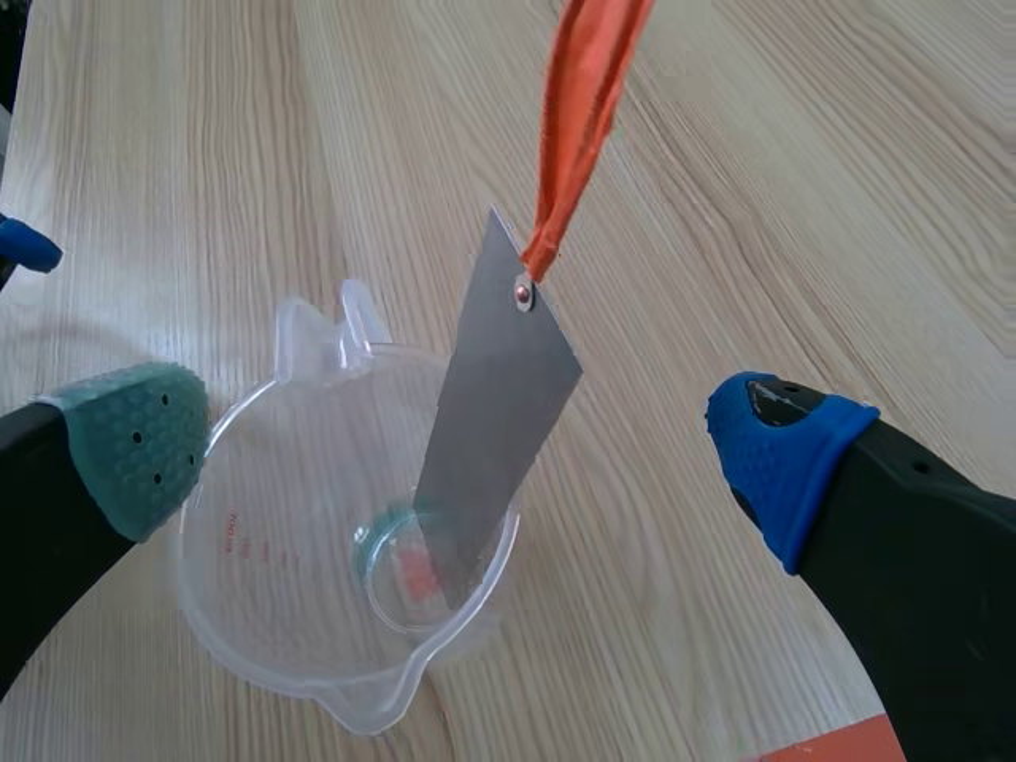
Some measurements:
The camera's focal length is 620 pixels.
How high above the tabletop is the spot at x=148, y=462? ~15.9 centimetres
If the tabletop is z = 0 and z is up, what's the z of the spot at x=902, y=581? ~15.6 centimetres
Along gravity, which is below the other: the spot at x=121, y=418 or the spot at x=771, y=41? the spot at x=771, y=41
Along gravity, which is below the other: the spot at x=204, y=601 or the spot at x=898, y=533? the spot at x=204, y=601
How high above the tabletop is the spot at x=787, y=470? ~14.6 centimetres
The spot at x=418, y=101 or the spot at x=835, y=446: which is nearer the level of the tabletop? the spot at x=418, y=101
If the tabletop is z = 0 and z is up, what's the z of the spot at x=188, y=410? ~15.5 centimetres
